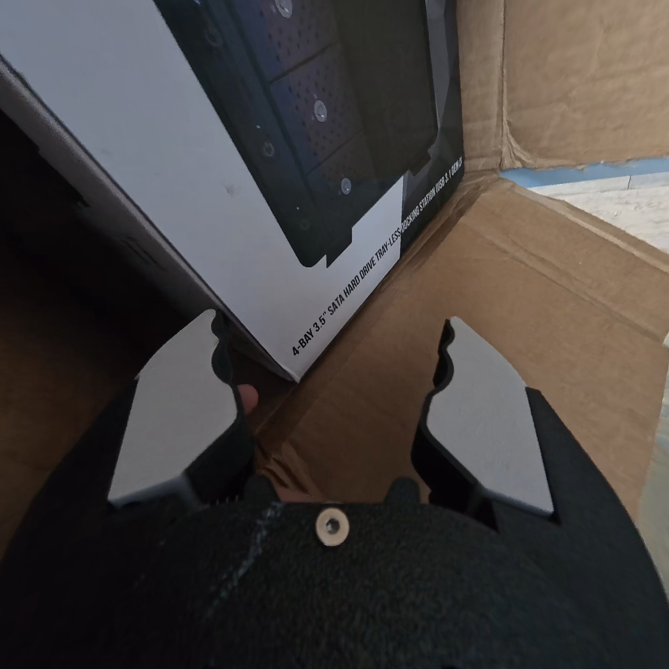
**is the camera less than 5 centimeters away from the point at 5,19**
nope

**Compute the depth of the point at 292,270 in camera coordinates. (Unit: cm) Number only.**
14.4

**Is the point at 491,356 more remote from the camera than the point at 253,286?**
nope

**What depth would a depth sensor at the camera report for the point at 359,381? (Unit: cm) Number only.**
14.6

